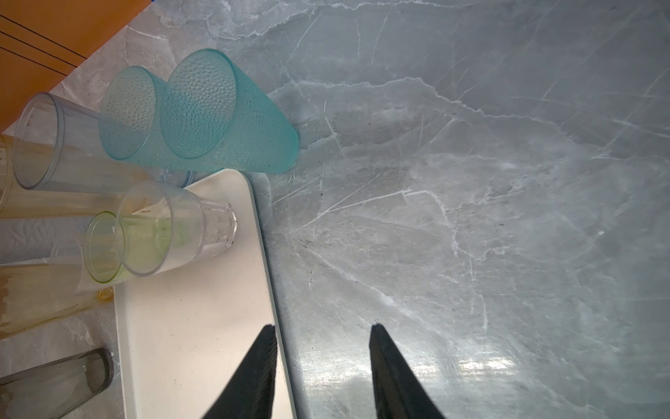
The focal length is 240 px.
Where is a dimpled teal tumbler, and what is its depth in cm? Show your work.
Pixel: (224, 127)
Edge pixels: (187, 161), (260, 90)
Apparent span = sqrt((260 - 187)^2 + (161 - 90)^2) = 102 px
Actual span: about 7.7 cm
Depth = focal length * actual span / apparent span = 240 * 7.7 / 102 = 18.1 cm
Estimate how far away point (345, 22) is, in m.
0.264
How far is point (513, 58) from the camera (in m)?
0.204
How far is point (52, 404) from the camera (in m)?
0.296
